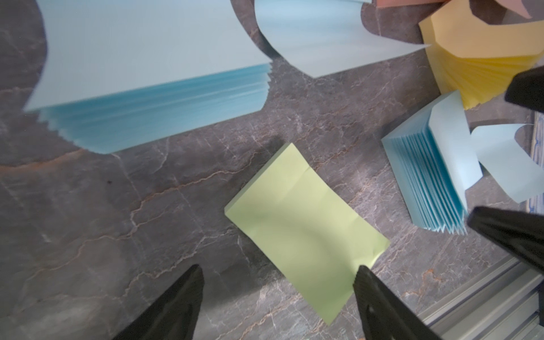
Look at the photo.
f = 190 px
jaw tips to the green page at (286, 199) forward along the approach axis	2.4 cm
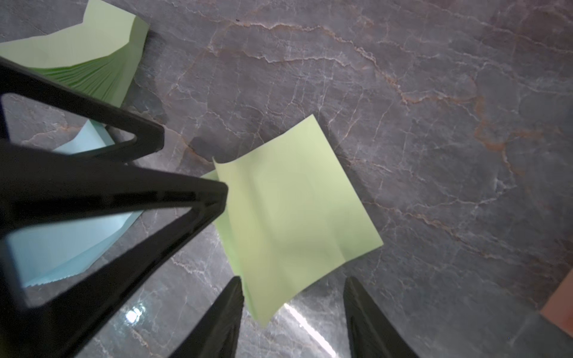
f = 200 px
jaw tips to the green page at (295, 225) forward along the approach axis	3.7 cm
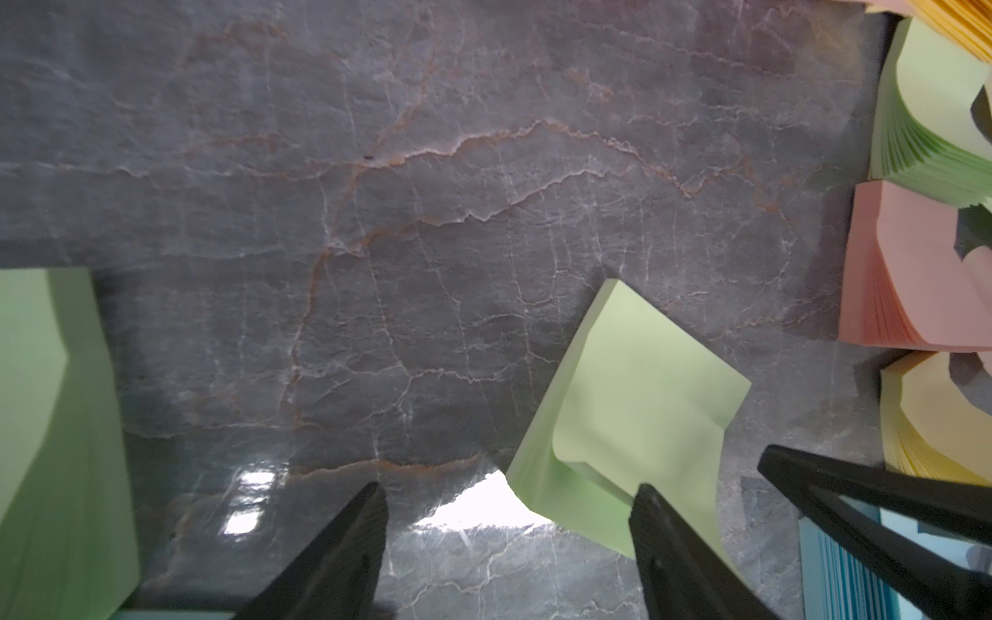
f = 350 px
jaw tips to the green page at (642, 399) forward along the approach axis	3.6 cm
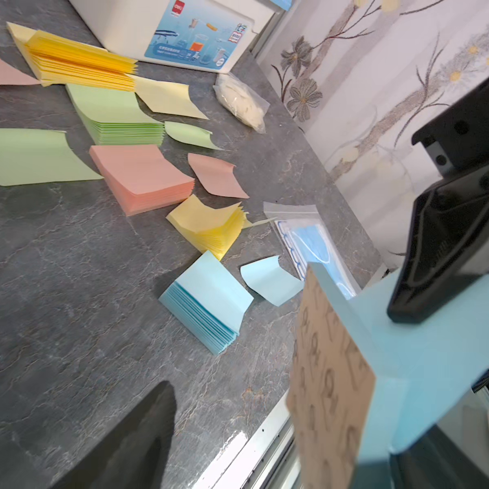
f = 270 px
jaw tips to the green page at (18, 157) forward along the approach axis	17.3 cm
